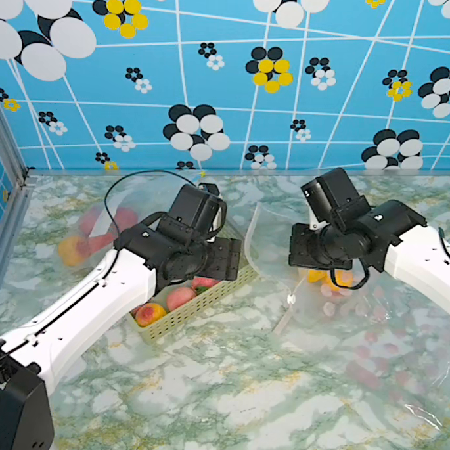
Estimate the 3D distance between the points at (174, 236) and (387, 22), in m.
0.656
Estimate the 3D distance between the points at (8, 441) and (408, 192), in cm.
103.4
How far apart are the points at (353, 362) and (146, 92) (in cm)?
72.0
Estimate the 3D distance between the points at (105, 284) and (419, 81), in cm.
86.5
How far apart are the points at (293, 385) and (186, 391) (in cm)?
19.8
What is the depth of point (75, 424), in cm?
85.1
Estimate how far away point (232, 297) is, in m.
1.003
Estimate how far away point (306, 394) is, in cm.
88.0
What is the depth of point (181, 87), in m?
1.086
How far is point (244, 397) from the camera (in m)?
0.880
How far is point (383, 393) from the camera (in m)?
0.881
